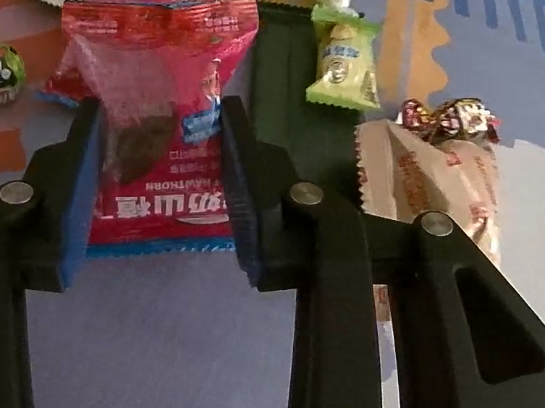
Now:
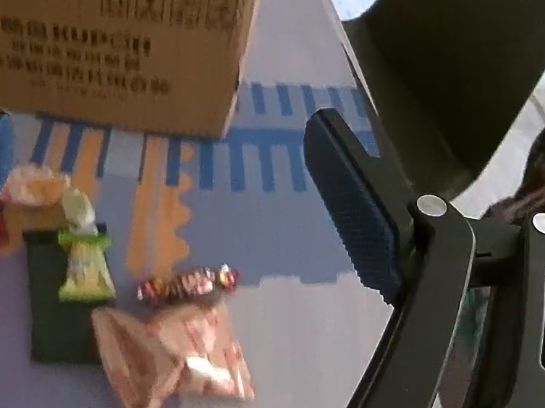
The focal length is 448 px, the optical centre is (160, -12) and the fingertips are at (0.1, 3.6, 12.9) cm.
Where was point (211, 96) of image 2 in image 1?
out of view
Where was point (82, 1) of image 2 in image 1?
out of view
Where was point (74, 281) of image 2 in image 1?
[333, 75]
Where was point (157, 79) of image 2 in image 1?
out of view
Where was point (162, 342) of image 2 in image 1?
[461, 181]
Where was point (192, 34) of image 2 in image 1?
out of view
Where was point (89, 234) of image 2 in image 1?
[353, 18]
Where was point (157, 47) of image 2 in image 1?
out of view
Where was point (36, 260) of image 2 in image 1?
[266, 43]
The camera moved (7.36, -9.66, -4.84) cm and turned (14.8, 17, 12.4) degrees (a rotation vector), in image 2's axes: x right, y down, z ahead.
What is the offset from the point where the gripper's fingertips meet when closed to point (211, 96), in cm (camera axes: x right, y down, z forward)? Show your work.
Same point in image 1: out of view, so can't triangulate
Depth ~ 29.8 cm
Right of the camera ~ 3.5 cm
Down from the camera ~ 7.3 cm
Offset = (right, down, depth) - fingertips = (3.5, 7.3, 29.8) - (0.1, 3.6, 12.9) = (3.4, 3.7, 16.9) cm
Between the fingers? no
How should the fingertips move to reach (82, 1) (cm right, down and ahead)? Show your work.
Same point in image 1: out of view, so can't triangulate
Depth ~ 26.8 cm
Right of the camera = (x - centre x) * depth / focal length = (82 - 160) * 26.8 / 448 = -4.7 cm
Down from the camera = (y - centre y) * depth / focal length = (1 - (-12)) * 26.8 / 448 = 0.8 cm
Offset = (right, down, depth) - fingertips = (-4.7, 0.8, 26.8) - (0.1, 3.6, 12.9) = (-4.8, -2.8, 13.9) cm
Between the fingers? no
